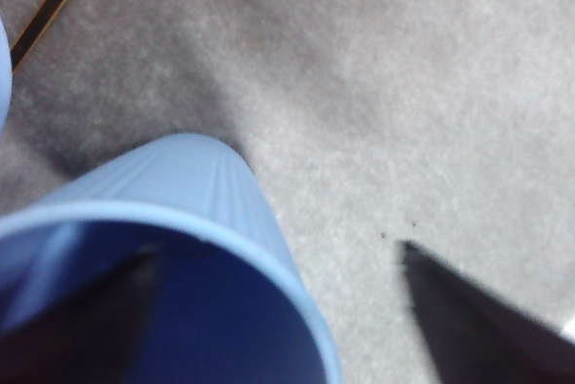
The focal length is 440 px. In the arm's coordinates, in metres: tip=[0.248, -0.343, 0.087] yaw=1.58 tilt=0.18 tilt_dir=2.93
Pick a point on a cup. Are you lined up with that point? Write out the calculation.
Cup: at (186, 179)
Spot straight below the gripper: (283, 256)
Offset right in the picture ≈ -0.022 m
Offset up in the picture ≈ 0.028 m
Picture right, in the arm's axes = (cos(yaw), sin(yaw)) = (cos(1.58), sin(1.58)) = (-0.009, 1.000)
Picture up, in the arm's axes = (-sin(yaw), cos(yaw)) = (-1.000, -0.009)
Move = offset right · picture right + offset up · picture up = -0.022 · (-0.009, 1.000) + 0.028 · (-1.000, -0.009) = (-0.028, -0.022) m
New position = tip + move = (0.248, -0.343) + (-0.028, -0.022) = (0.220, -0.365) m
Distance to move = √((-0.028)² + (-0.022)²) = 0.036 m
Lined up (within 0.02 m)? 0.036 ≥ 0.02, so no
